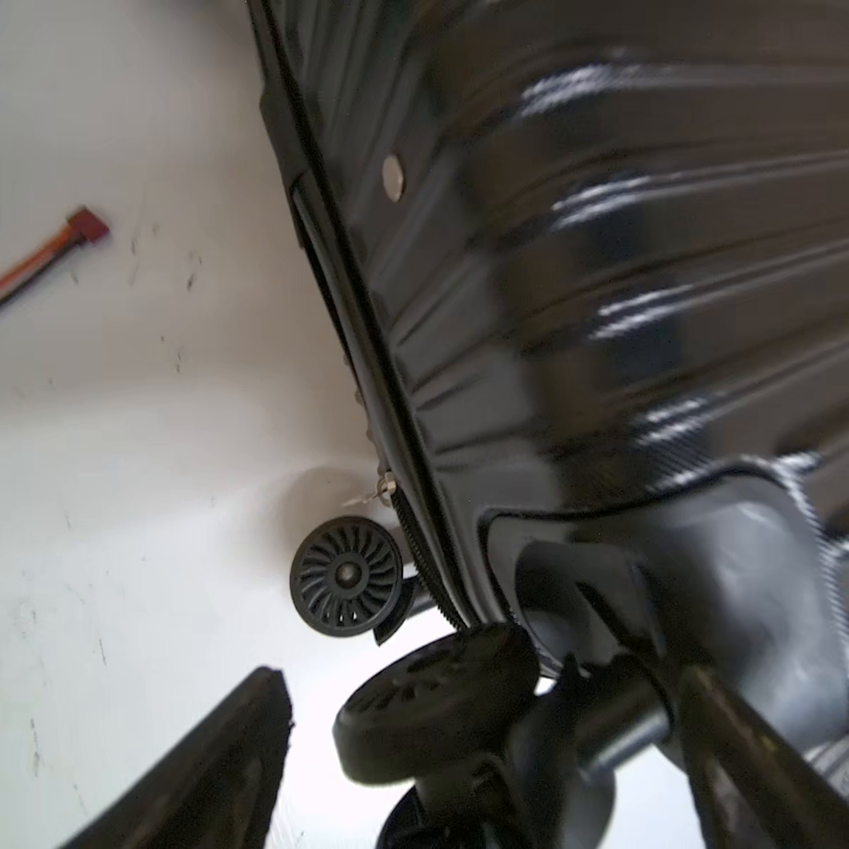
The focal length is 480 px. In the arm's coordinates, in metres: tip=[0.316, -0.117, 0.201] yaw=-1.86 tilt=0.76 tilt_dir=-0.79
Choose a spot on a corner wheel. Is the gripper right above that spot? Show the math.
Corner wheel: pixel (440, 698)
Where the gripper would land: (472, 680)
Gap right in the image ≈ -0.006 m
Gap up in the image ≈ -0.003 m
Image right, in the arm's axes = (cos(yaw), sin(yaw)) = (cos(-1.86), sin(-1.86)) = (-0.285, -0.958)
Image up, in the arm's axes = (-sin(yaw), cos(yaw)) = (0.958, -0.285)
Move = gap right × image right + gap up × image up = -0.006 × (-0.285, -0.958) + (-0.003) × (0.958, -0.285) = (-0.001, 0.007) m
New position = tip + move = (0.316, -0.117) + (-0.001, 0.007) = (0.315, -0.110) m
Length of the move = √((-0.001)² + 0.007²) = 0.007 m
Lined up (within 0.02 m)? 0.007 < 0.02, so yes
